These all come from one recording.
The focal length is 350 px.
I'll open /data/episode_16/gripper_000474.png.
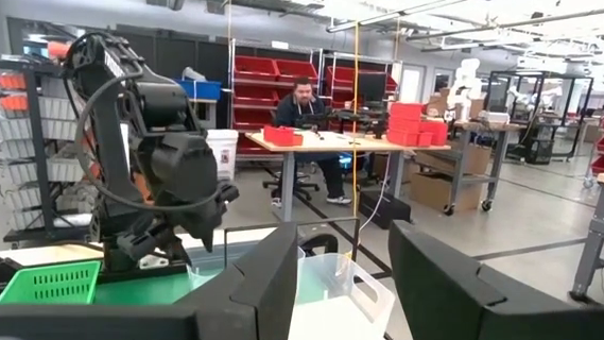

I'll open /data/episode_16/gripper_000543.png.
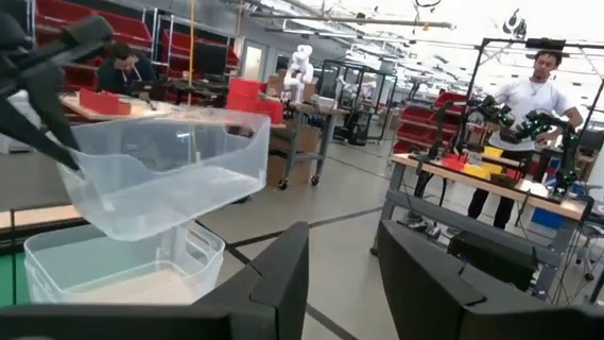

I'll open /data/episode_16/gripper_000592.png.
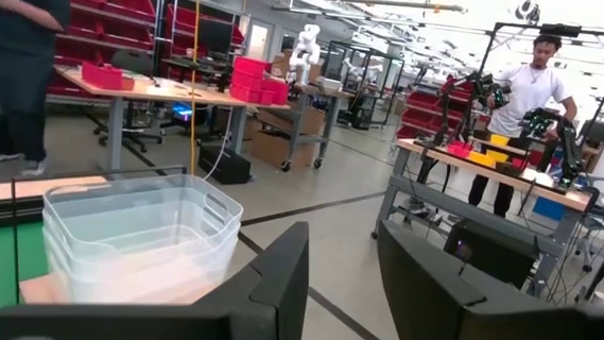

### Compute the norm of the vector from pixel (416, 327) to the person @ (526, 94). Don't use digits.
ten feet

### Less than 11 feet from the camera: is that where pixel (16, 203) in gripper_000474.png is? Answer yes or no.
yes

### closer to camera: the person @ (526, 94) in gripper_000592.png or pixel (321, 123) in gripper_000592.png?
the person @ (526, 94) in gripper_000592.png

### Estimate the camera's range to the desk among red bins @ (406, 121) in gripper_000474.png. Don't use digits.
nine feet

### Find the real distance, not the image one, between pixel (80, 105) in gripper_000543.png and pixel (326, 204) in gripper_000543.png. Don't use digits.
seven feet

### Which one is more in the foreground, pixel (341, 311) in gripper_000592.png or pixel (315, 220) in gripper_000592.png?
pixel (341, 311) in gripper_000592.png

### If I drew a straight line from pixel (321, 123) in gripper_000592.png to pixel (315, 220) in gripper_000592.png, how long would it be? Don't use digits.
four feet

